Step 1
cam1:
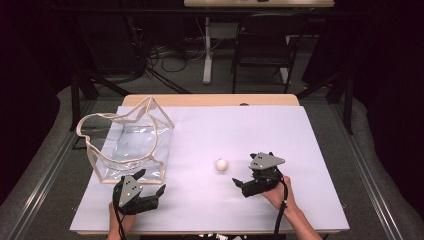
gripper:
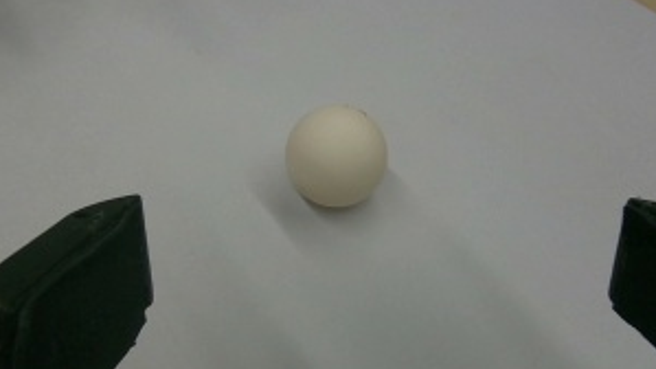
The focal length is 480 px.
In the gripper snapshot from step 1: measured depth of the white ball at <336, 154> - 17 cm
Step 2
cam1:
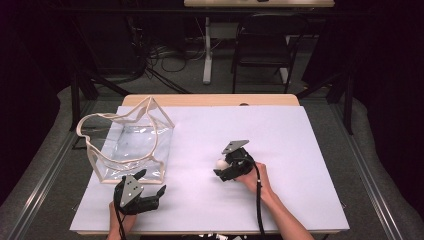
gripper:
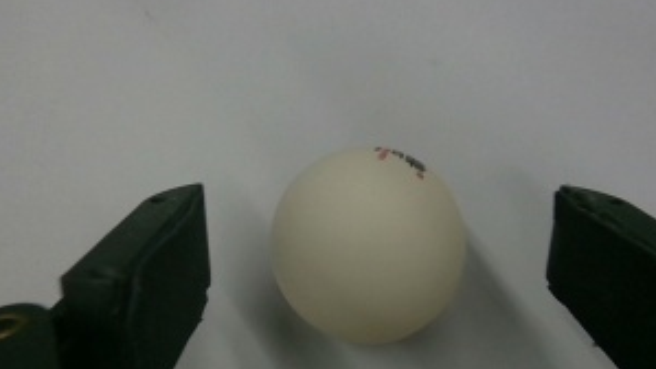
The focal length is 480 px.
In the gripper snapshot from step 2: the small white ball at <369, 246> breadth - 4 cm
